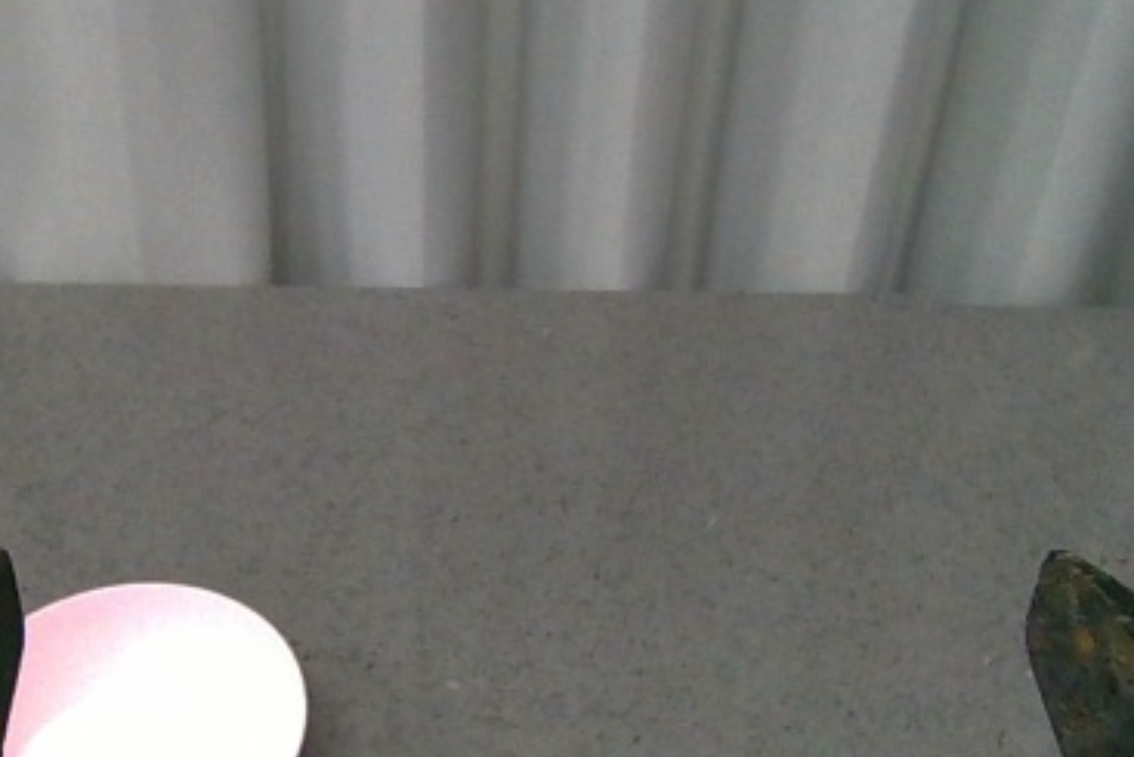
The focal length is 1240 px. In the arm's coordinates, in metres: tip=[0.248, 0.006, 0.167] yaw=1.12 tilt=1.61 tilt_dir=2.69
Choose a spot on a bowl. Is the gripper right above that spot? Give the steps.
Bowl: at (146, 749)
Going straight down, the gripper lands: below the picture
Offset right in the picture ≈ -0.106 m
Offset up in the picture ≈ 0.238 m
Picture right, in the arm's axes = (cos(yaw), sin(yaw)) = (cos(1.12), sin(1.12)) = (0.436, 0.900)
Picture up, in the arm's axes = (-sin(yaw), cos(yaw)) = (-0.900, 0.436)
Move = offset right · picture right + offset up · picture up = -0.106 · (0.436, 0.900) + 0.238 · (-0.900, 0.436) = (-0.260, 0.008) m
Goal = tip + move = (0.248, 0.006) + (-0.260, 0.008) = (-0.012, 0.014) m
Length of the move = √((-0.260)² + 0.008²) = 0.260 m
Lined up (within 0.02 m)? 0.260 ≥ 0.02, so no
